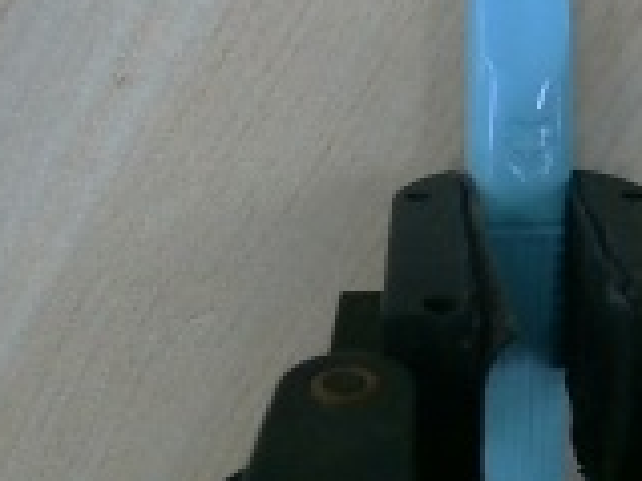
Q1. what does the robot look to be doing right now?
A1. gripping an object between its jaws

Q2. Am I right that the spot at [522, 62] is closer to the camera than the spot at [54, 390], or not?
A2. Yes.

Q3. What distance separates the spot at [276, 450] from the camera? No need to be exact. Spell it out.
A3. Six centimetres.

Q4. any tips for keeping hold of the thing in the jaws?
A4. squeeze its sides firmly, keep it straight

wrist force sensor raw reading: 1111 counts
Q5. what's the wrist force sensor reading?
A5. 1111 counts

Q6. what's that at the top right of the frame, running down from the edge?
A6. It's a long, narrow light blue item with a shiny upper part.

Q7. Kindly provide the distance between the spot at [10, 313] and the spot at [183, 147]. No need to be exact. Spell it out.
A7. Three centimetres.

